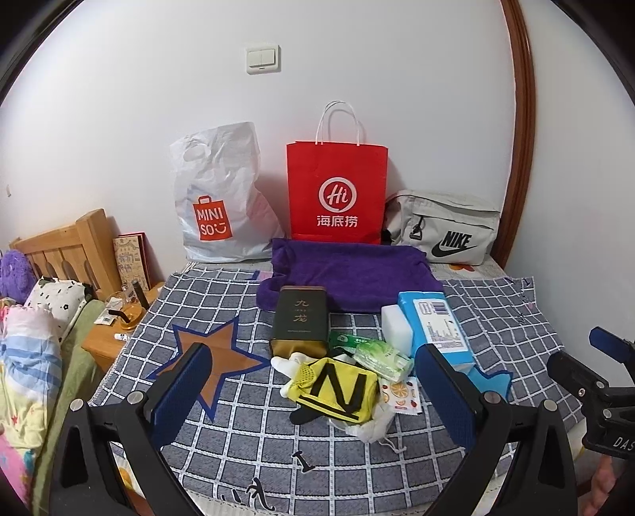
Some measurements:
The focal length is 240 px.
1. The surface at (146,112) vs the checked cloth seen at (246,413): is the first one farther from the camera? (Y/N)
Y
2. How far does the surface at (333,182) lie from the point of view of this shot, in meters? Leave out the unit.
0.517
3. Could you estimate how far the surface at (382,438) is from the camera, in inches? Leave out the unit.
9.6
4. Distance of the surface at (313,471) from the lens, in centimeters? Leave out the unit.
21.3
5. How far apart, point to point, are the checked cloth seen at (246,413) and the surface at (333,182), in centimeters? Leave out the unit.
47.6
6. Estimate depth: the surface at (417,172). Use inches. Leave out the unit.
23.8
